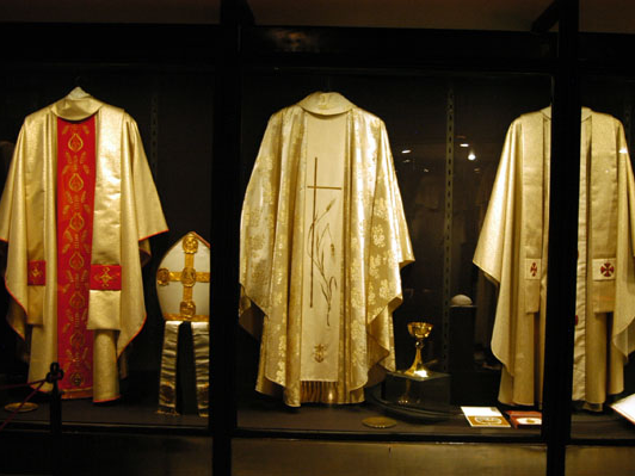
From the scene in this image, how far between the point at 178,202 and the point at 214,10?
1.11 m

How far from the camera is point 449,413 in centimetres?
329

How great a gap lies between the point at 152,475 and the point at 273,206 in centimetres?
156

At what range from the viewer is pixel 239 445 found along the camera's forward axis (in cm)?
303

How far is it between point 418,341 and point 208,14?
7.28 feet

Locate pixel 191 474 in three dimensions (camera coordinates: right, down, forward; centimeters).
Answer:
(-64, 119, 303)

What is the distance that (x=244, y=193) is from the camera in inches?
136

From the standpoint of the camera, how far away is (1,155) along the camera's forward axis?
348cm

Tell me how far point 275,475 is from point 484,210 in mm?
1870

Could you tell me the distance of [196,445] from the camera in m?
3.04

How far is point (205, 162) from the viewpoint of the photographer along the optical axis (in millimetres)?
3517

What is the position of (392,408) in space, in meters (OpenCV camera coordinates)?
(0.41, 0.94, 3.30)

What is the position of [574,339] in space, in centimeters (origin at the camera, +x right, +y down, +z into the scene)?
(143, 56, 335)

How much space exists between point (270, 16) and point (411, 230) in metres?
1.48

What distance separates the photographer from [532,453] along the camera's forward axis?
304 cm

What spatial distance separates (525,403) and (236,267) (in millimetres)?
1775

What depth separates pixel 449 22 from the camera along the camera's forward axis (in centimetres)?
341

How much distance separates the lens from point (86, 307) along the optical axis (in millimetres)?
3446
